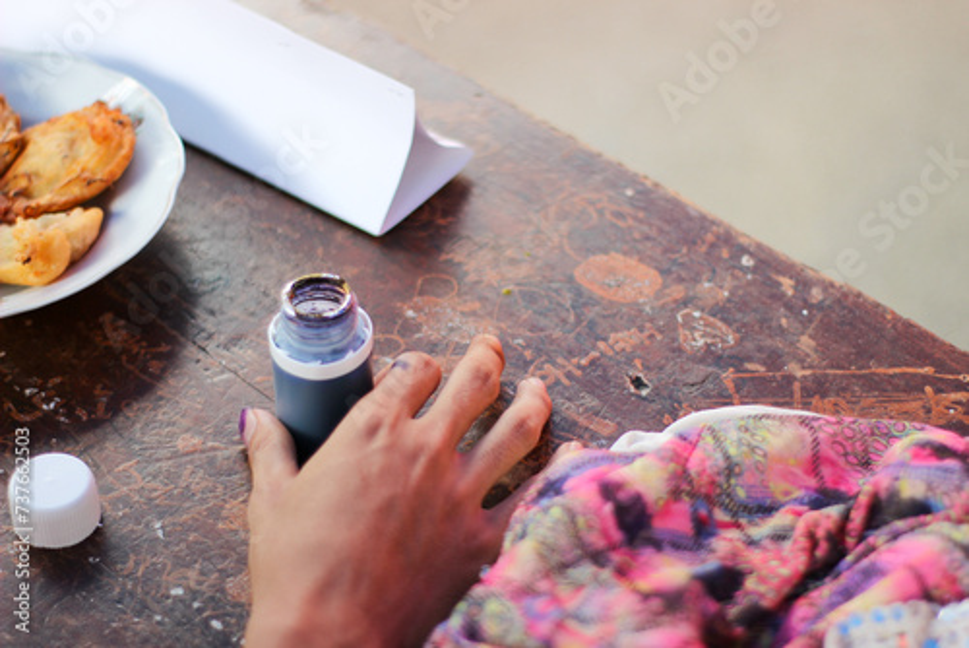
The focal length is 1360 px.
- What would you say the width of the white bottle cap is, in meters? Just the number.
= 0.033
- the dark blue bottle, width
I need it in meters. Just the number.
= 0.037
